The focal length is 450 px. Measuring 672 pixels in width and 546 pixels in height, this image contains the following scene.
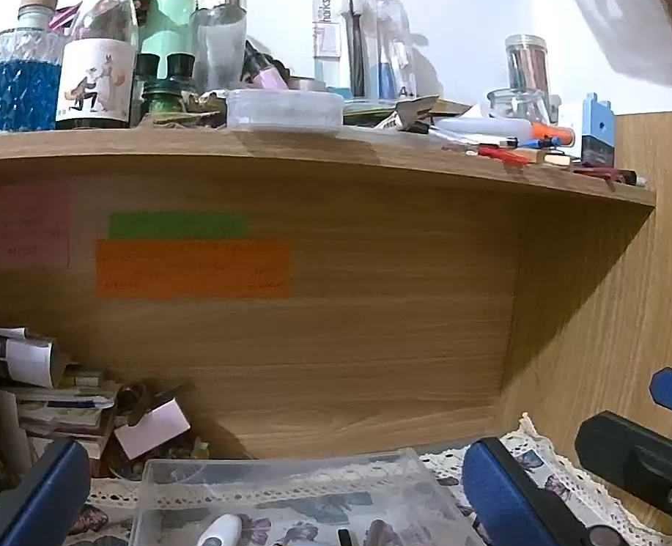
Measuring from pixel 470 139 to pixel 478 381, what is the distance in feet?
1.254

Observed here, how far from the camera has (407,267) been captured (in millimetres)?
528

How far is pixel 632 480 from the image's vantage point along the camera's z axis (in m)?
0.093

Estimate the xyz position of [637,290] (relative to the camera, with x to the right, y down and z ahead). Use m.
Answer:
(0.316, 0.010, 0.391)

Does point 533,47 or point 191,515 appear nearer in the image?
point 191,515

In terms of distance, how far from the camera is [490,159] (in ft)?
0.961

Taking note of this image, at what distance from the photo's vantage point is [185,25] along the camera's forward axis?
12.98 inches

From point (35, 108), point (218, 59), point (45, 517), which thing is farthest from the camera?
point (218, 59)

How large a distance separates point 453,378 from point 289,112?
1.489ft

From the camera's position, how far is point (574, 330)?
47.8cm

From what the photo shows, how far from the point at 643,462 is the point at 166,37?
0.419 metres

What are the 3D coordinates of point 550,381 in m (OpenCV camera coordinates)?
(0.273, 0.128, 0.508)

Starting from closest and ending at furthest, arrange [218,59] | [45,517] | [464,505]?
[45,517] → [218,59] → [464,505]

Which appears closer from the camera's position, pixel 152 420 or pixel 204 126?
pixel 204 126

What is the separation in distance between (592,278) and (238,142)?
413 millimetres

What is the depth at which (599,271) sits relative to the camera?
443 millimetres

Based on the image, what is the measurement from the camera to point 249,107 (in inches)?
8.79

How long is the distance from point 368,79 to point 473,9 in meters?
0.240

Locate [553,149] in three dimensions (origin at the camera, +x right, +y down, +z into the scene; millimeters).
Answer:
(187, -107, 343)

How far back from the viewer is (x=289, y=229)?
0.476m

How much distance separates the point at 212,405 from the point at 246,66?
1.176 ft

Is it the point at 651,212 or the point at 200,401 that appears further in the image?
the point at 200,401

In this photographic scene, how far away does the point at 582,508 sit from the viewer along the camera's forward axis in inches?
15.99
